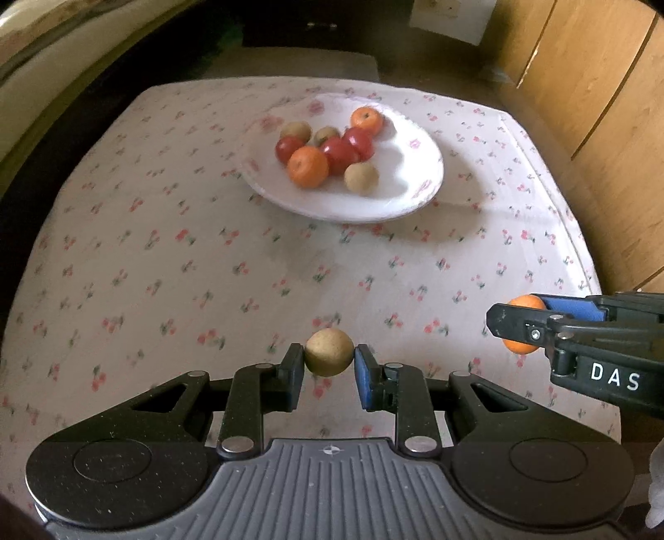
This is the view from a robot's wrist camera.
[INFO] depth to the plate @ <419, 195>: 24.3 cm
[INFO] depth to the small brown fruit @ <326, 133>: 26.6 cm
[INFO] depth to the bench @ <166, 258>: 22.0 cm
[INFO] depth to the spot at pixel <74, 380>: 16.2 cm
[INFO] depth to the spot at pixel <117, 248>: 21.7 cm
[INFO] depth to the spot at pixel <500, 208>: 28.3 cm
